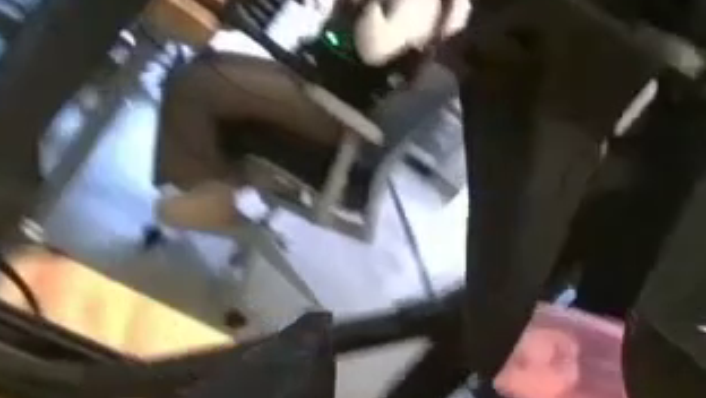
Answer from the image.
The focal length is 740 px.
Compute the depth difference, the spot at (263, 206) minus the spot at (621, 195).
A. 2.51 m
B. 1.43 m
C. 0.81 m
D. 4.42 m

A

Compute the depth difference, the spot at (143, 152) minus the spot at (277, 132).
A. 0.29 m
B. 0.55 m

B

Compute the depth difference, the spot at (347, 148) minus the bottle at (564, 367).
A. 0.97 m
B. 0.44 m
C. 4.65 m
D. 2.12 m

D

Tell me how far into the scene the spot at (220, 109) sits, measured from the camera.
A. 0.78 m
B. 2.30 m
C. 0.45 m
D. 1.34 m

B

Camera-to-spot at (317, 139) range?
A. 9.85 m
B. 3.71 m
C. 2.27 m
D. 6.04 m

C

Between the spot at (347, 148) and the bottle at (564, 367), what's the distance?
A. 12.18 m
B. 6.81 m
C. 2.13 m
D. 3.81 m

C

